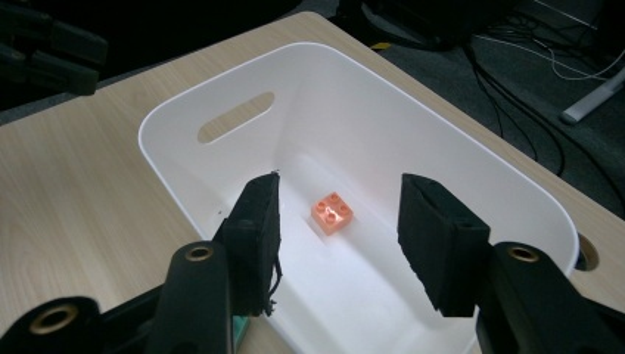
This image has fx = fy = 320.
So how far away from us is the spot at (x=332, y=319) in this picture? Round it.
11 inches
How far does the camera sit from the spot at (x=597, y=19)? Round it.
68 inches
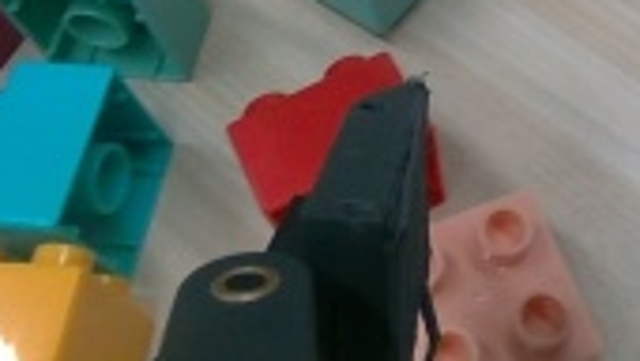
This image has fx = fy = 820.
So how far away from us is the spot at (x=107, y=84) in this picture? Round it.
6 inches
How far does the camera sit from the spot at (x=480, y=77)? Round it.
7 inches
